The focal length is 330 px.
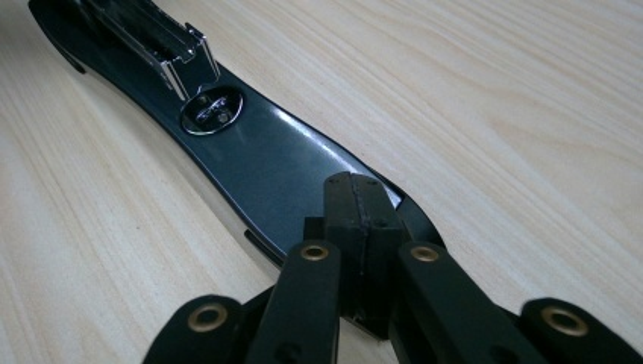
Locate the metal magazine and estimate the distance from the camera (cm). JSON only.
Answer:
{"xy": [156, 35], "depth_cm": 12.2}

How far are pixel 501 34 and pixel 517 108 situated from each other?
50mm

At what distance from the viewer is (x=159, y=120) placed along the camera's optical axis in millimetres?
136

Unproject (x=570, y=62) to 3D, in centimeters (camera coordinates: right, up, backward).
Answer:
(12.5, 6.0, -16.4)

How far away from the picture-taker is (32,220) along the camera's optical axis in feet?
0.441

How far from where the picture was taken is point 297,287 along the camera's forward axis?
60mm

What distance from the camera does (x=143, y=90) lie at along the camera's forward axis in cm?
14.2

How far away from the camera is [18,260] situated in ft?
0.417

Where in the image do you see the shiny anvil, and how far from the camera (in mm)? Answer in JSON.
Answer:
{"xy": [213, 111], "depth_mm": 135}

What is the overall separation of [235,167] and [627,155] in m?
0.164

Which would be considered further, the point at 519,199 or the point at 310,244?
the point at 519,199

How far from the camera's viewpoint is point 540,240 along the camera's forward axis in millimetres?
125

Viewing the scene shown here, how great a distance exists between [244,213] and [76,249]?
71 millimetres

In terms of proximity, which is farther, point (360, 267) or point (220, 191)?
point (220, 191)

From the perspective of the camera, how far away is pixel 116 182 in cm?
14.1

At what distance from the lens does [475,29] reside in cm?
17.7

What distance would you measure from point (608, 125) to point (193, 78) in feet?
0.592

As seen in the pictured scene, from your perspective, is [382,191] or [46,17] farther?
[46,17]

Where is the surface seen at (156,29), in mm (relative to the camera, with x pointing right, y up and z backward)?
(-62, 58, -124)
